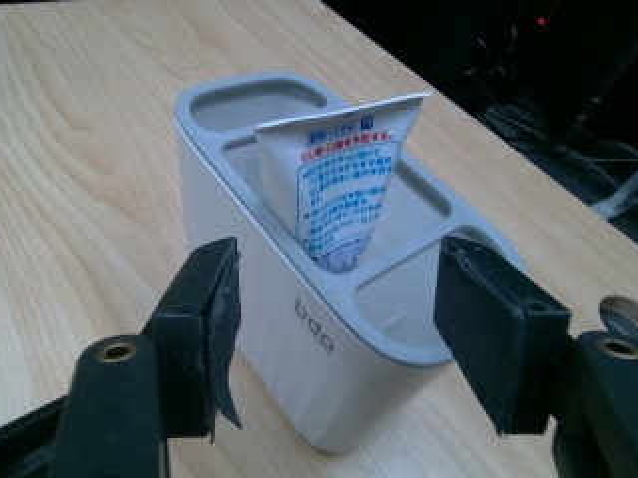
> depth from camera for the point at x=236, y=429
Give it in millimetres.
around 207 mm
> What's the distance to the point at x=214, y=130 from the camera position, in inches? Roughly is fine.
around 8 in
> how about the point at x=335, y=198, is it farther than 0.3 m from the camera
no
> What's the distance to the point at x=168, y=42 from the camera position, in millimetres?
around 424 mm
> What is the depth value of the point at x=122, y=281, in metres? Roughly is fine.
around 0.24 m
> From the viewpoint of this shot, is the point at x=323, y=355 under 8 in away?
yes
